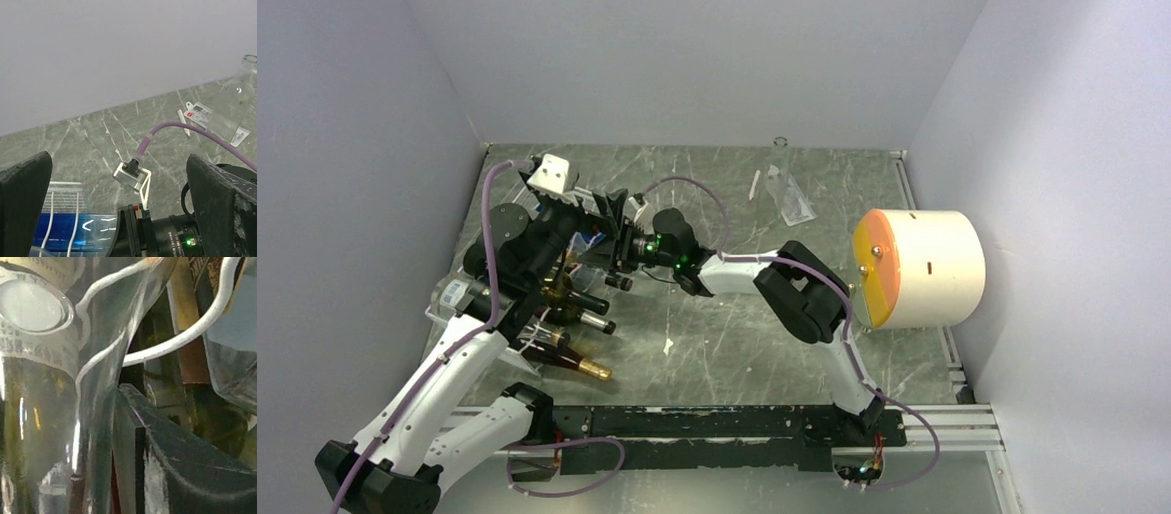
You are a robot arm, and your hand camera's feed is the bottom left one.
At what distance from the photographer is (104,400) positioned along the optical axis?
0.137 metres

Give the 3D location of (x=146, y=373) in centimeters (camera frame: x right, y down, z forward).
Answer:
(0.8, -0.6, 24.7)

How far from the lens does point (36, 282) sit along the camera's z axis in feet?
0.435

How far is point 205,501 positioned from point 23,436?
0.079m

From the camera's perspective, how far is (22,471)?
12.3cm

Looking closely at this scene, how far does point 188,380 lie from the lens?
237 mm

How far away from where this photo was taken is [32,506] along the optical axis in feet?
0.391

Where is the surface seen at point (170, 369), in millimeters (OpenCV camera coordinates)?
(20, -8, 245)

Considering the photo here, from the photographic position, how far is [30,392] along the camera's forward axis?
129mm

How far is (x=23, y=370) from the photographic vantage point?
0.130 m

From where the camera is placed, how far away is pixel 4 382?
5.11 inches

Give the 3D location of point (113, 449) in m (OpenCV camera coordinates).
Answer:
(-0.005, 0.017, 0.137)

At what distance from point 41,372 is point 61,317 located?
1.7 centimetres

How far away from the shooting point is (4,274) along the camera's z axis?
133 millimetres
